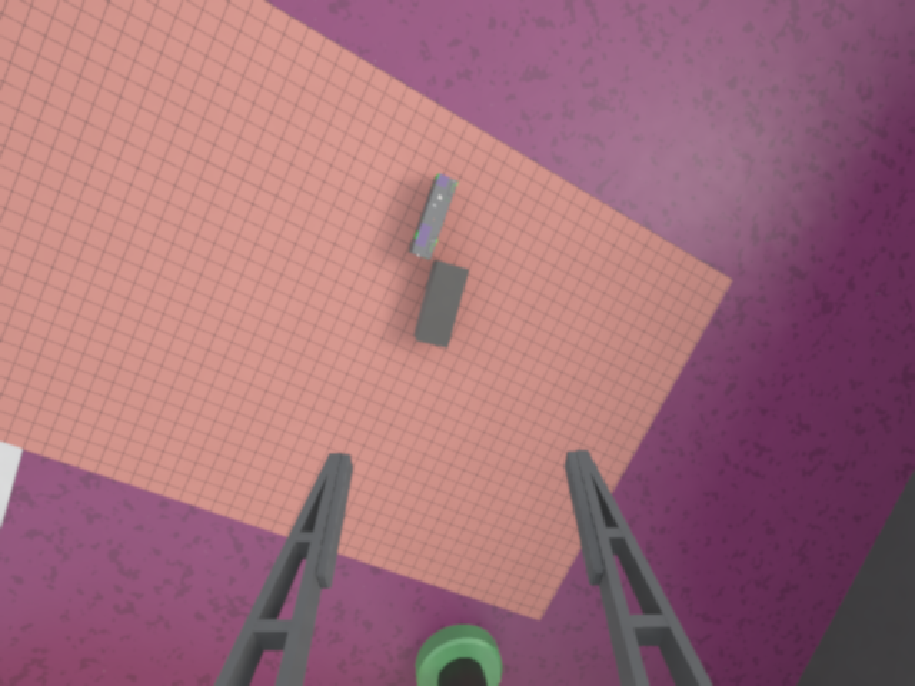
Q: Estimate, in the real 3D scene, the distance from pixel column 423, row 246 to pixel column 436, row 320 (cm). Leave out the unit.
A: 6
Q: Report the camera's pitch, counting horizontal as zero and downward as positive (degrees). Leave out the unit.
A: 74
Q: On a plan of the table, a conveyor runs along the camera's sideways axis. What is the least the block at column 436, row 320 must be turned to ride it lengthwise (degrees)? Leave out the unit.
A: 74
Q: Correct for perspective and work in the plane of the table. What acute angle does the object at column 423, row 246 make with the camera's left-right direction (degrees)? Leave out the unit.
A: 69
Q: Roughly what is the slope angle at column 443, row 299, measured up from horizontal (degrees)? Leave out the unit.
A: 0
